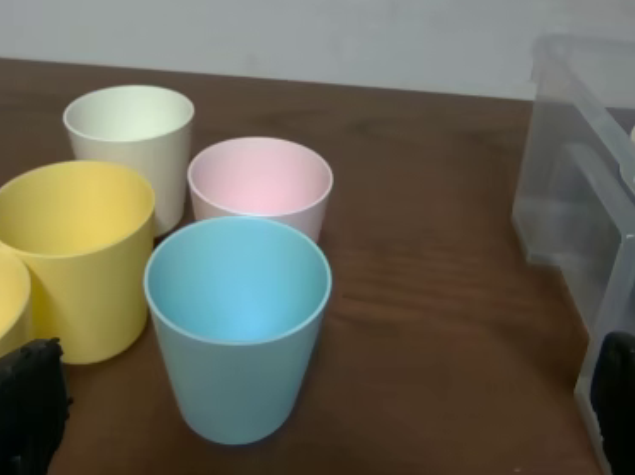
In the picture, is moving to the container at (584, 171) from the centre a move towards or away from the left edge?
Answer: Away from.
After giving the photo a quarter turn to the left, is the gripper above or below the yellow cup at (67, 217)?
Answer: Above.
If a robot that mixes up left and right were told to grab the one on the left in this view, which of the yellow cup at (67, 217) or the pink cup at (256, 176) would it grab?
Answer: The pink cup.
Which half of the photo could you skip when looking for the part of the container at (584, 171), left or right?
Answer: Left.
